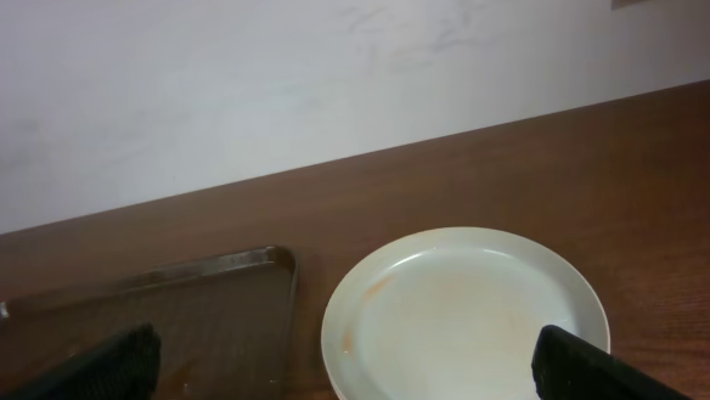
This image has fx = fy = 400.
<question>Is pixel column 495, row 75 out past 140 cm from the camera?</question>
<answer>No.</answer>
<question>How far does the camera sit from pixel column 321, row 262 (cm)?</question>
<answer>41.2 cm.</answer>
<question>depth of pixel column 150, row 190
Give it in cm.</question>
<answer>66.4 cm.</answer>
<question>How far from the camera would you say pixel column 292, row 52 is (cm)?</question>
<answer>55.3 cm.</answer>
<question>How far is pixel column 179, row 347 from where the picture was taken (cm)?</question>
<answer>35.0 cm.</answer>
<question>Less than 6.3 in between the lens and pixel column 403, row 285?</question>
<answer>No.</answer>
